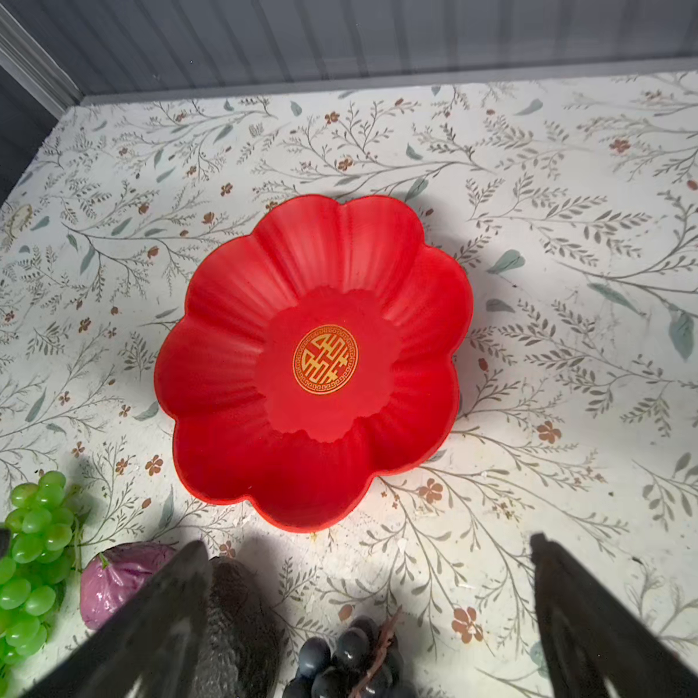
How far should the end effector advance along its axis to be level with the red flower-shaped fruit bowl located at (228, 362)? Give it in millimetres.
242 millimeters
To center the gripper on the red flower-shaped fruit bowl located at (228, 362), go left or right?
left
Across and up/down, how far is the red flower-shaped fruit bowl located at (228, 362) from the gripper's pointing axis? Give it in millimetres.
left 126 millimeters, then down 86 millimeters
